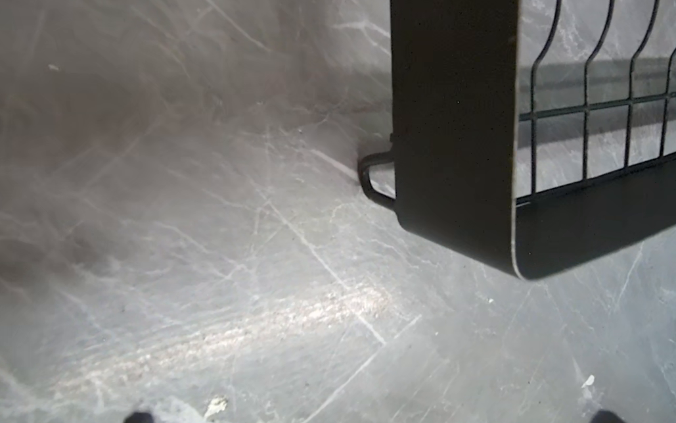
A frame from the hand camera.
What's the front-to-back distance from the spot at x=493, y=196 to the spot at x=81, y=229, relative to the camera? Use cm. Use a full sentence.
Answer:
From the camera, the spot at x=81, y=229 is more distant than the spot at x=493, y=196 by 2.5 cm.
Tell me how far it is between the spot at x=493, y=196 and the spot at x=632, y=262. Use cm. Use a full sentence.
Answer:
The real-world distance between the spot at x=493, y=196 and the spot at x=632, y=262 is approximately 24.0 cm.
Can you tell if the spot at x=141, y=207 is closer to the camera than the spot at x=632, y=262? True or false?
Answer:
True.
